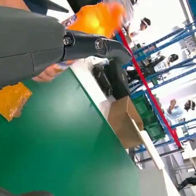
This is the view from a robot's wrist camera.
Q1. If I'm looking through this camera, how far away is the spot at <114, 65>? A rough figure will do.
A1. Approximately 1.24 m.

Q2. Looking at this photo, what's the depth of the spot at <124, 120>? A rough figure will do.
A2. Approximately 0.95 m.

Q3. Which of the two, the spot at <104, 62> or the spot at <121, 119>, is further from the camera?
A3. The spot at <104, 62>.

